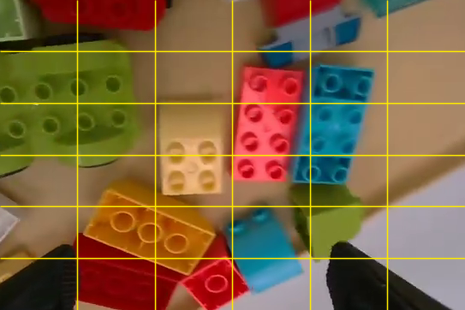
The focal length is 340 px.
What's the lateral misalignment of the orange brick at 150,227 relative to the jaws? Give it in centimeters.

left by 3.1

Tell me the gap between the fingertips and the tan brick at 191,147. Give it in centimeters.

8.4

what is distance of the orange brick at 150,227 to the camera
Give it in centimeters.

19.0

